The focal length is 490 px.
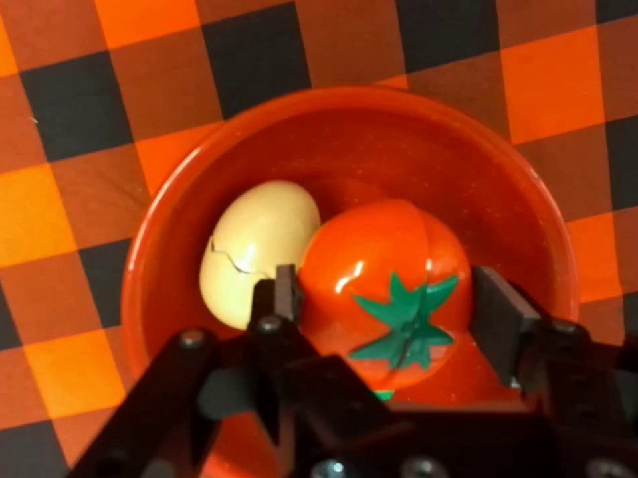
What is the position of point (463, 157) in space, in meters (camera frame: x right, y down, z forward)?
(0.052, -0.030, 0.179)

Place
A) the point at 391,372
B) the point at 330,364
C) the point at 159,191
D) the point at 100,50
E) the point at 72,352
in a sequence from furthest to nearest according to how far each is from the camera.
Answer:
1. the point at 72,352
2. the point at 100,50
3. the point at 159,191
4. the point at 391,372
5. the point at 330,364

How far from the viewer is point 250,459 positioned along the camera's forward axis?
0.650 ft

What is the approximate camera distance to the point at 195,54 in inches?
8.25

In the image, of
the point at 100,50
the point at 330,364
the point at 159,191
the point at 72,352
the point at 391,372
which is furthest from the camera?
the point at 72,352

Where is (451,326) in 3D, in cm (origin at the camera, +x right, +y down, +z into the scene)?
(4.0, 2.6, 14.9)

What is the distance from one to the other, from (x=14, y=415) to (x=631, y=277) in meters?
0.31

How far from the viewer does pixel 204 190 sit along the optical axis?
0.18 metres

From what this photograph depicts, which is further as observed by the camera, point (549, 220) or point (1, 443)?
point (1, 443)

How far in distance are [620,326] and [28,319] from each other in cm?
28.7

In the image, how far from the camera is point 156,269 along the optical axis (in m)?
0.18

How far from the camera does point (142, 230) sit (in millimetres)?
171

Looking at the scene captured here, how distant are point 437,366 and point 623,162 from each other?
0.476 ft

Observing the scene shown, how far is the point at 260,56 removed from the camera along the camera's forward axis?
0.21 meters

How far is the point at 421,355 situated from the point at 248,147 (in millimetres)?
94

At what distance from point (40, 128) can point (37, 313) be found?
89mm

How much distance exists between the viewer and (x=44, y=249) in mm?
224

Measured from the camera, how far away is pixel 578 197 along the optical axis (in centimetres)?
23.0

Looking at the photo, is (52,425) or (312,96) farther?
(52,425)

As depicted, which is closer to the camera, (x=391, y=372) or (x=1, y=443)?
(x=391, y=372)

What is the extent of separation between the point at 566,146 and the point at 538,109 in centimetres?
2.1

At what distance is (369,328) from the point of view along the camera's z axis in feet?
0.46

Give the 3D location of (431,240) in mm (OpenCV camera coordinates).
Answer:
(33, 0, 146)
